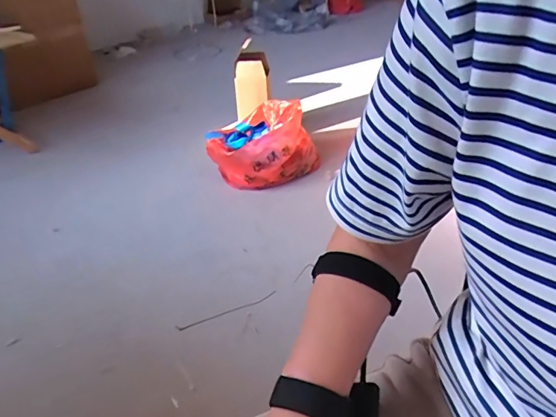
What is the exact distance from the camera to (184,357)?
1.08 metres

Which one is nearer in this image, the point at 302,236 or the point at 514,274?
the point at 514,274

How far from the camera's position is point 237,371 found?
41.62 inches

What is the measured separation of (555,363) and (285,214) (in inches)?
51.73

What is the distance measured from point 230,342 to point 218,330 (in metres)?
0.05

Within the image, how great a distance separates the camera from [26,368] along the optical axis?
3.821 ft

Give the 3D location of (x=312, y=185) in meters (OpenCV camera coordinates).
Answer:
(0.127, -0.086, 1.663)

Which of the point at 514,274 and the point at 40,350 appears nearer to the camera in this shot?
the point at 514,274

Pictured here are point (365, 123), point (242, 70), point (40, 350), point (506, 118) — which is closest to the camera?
point (506, 118)

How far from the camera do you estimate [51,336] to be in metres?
1.17

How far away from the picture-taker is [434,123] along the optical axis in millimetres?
260

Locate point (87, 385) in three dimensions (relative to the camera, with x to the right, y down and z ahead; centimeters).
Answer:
(-44.5, 41.3, 106.1)

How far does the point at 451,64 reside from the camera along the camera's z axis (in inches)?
9.22

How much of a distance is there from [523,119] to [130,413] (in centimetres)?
105.6

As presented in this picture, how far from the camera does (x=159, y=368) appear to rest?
1096 millimetres

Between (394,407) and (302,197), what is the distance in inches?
48.43

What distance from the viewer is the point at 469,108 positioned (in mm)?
230

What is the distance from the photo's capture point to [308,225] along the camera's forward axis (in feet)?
4.94

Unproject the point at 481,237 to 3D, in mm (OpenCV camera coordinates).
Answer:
(115, 17, 257)

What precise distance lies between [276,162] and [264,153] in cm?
5.5

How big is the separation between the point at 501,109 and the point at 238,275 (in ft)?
3.88

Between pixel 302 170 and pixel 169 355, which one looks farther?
pixel 302 170

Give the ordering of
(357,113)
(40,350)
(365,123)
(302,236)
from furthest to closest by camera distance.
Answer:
(357,113) → (302,236) → (40,350) → (365,123)
